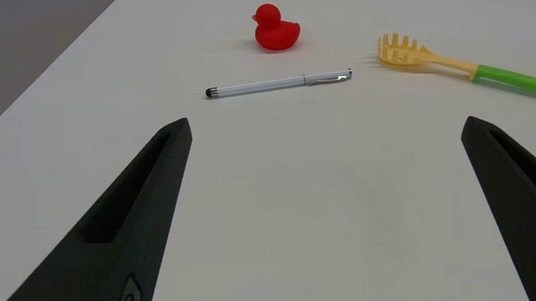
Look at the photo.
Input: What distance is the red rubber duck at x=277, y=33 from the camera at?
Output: I'd say 38.9 cm.
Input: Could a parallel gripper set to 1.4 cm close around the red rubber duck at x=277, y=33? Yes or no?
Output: No.
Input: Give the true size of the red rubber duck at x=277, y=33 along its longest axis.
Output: 5.1 cm end to end.
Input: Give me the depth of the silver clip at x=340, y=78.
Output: Depth: 35.2 cm.
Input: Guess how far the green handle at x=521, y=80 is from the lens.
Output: It's roughly 32.4 cm from the lens.
